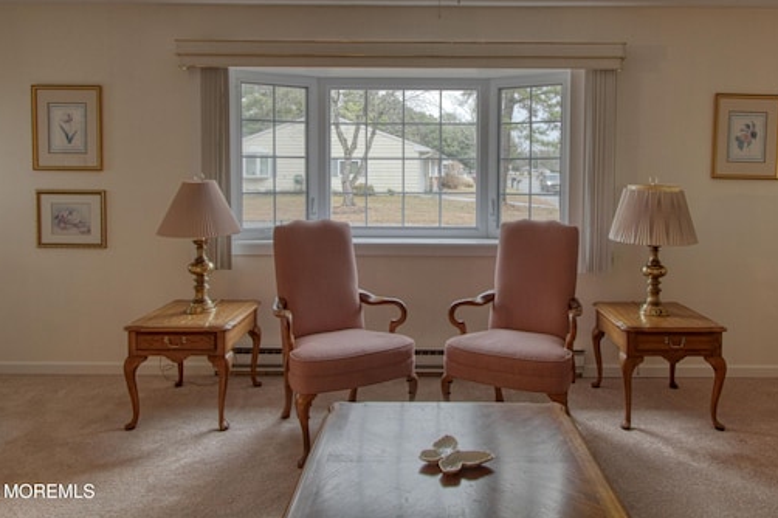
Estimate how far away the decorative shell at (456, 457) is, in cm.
170.3
